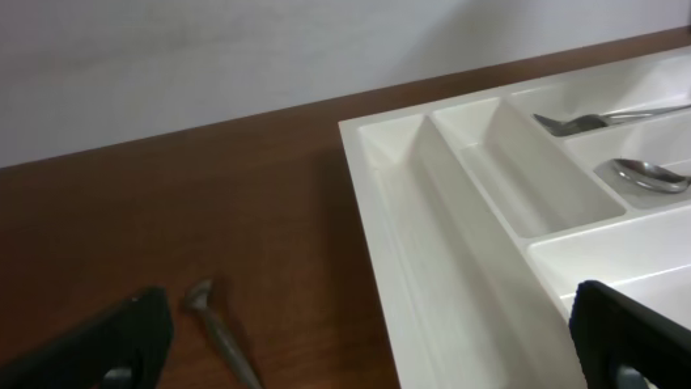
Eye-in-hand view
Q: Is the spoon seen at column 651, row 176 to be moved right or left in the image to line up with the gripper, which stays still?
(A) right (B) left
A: (B)
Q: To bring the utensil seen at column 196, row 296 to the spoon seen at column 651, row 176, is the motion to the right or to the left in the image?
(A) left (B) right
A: (B)
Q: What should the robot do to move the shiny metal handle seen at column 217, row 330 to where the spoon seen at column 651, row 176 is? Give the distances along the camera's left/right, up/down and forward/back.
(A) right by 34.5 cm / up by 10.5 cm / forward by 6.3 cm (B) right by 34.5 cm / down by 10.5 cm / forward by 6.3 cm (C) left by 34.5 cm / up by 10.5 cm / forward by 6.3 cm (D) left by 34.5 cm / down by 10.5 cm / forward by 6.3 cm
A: (A)
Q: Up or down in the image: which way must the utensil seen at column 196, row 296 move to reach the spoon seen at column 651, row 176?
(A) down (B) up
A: (B)
